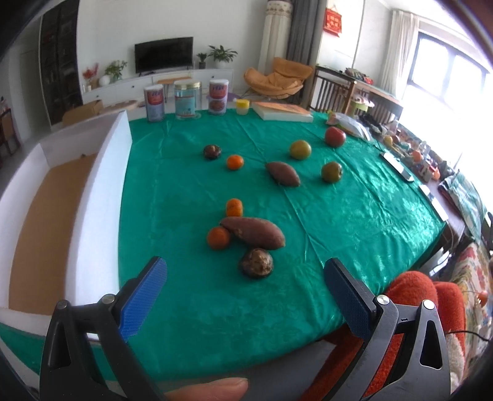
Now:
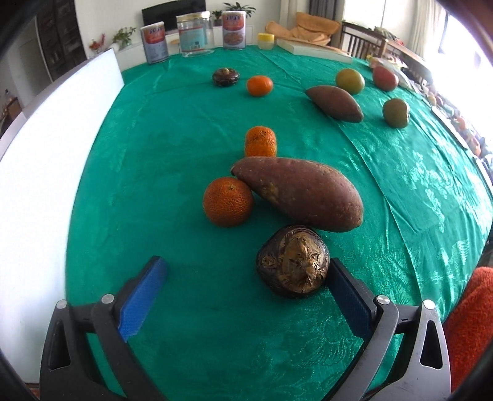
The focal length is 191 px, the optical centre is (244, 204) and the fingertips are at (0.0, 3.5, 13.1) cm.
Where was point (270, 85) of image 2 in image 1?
[242, 162]
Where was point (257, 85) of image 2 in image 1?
[233, 162]
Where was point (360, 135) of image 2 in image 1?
[298, 195]
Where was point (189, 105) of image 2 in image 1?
[189, 174]
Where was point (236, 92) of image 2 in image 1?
[219, 165]
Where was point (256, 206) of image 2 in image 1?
[233, 239]
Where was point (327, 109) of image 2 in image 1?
[277, 178]
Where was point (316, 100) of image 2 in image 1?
[271, 171]
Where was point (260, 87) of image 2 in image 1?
[235, 164]
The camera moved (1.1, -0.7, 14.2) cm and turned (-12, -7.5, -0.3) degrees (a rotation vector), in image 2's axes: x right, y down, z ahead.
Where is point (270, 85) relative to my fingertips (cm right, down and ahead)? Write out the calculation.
Same point in image 1: (242, 162)
Lens distortion: too large to triangulate
Depth by eye ≈ 21.3 cm
Right of the camera ≈ 3.5 cm
Down from the camera ≈ -15.5 cm
From the fingertips = (right, down, depth) − fingertips = (3.5, -15.5, 21.3) − (0.0, 3.5, 13.1) = (3.5, -19.0, 8.2) cm
Between the fingers? no
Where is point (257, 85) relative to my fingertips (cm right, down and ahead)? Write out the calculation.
Same point in image 1: (233, 162)
Lens distortion: too large to triangulate
Depth by eye ≈ 21.1 cm
Right of the camera ≈ 1.8 cm
Down from the camera ≈ -15.3 cm
From the fingertips = (right, down, depth) − fingertips = (1.8, -15.3, 21.1) − (0.0, 3.5, 13.1) = (1.8, -18.8, 8.0) cm
Between the fingers? no
